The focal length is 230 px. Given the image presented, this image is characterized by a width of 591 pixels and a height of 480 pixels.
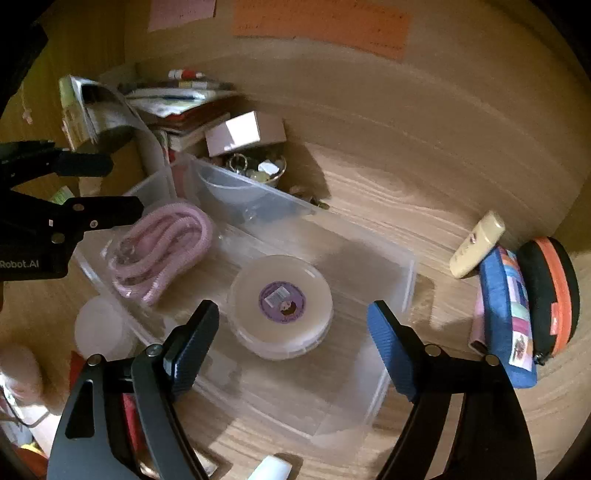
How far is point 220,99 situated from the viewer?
0.220 meters

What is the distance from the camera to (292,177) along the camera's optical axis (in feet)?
1.018

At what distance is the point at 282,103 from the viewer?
244 mm

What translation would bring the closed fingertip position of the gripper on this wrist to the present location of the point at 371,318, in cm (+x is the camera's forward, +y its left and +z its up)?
(-2.1, -4.0, -0.1)

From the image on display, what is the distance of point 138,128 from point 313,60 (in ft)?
0.704

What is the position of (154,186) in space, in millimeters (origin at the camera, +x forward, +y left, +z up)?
(198, 140, 61)

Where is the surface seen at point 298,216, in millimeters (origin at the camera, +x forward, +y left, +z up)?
(202, -6, 26)

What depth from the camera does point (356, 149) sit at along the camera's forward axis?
0.826ft

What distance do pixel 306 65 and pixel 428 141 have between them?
0.163 metres

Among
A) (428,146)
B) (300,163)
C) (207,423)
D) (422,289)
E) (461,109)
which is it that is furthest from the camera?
(300,163)

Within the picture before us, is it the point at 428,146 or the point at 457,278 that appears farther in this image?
the point at 457,278

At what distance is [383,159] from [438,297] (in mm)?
179

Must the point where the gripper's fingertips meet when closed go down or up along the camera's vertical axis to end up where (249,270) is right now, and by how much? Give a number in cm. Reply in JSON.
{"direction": "up", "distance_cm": 2.0}

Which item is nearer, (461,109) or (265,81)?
(461,109)

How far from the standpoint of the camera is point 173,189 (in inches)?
8.78

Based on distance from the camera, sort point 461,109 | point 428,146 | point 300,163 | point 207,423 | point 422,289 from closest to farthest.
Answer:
point 207,423 < point 461,109 < point 428,146 < point 422,289 < point 300,163

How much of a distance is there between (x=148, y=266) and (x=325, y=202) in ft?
0.784

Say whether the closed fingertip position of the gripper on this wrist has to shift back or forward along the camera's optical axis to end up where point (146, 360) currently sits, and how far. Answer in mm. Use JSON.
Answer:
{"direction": "back", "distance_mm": 68}

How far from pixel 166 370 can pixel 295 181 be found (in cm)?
29.0

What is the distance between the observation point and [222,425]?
0.427 ft

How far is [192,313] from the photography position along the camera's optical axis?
189 mm

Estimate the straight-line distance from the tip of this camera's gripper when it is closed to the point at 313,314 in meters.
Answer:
0.014

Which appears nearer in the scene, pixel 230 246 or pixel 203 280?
pixel 203 280

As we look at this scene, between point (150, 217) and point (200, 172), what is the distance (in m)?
0.074

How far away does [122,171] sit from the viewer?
7.71 inches

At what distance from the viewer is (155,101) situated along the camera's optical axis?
0.606 ft

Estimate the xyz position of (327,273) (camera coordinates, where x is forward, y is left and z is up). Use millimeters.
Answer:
(233, -37, -28)
